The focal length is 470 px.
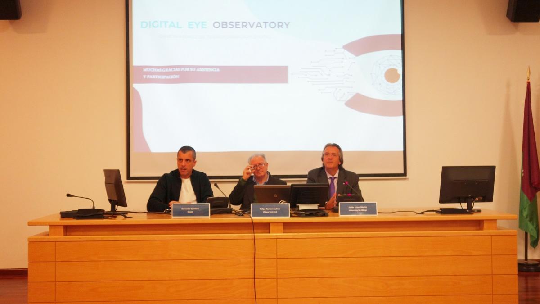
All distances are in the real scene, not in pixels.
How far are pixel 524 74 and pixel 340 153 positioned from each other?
7.80 ft

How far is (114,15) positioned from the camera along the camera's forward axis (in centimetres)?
469

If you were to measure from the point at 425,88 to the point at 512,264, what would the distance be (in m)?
2.39

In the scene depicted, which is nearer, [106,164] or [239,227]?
[239,227]

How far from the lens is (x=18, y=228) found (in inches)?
184

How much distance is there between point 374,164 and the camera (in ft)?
15.6

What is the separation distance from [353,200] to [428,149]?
1905 millimetres

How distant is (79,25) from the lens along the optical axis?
4684 millimetres

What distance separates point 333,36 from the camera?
4.76 metres

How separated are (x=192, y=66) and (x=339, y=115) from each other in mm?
1552

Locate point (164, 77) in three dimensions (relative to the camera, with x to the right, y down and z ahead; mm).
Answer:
(-1046, -743, 4656)

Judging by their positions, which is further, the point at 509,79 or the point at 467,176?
the point at 509,79

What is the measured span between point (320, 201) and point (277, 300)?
28.6 inches

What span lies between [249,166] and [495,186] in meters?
2.74

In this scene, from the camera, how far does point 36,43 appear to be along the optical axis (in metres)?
4.67

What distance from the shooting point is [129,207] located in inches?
184

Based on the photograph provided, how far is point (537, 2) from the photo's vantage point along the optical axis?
468 cm

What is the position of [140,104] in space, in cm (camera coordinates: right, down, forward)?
(-129, -47, 464)

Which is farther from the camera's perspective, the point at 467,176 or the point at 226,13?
the point at 226,13

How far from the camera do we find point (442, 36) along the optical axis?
4887mm

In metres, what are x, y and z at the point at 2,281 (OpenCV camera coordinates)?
(-2.52, 1.22, 4.41)
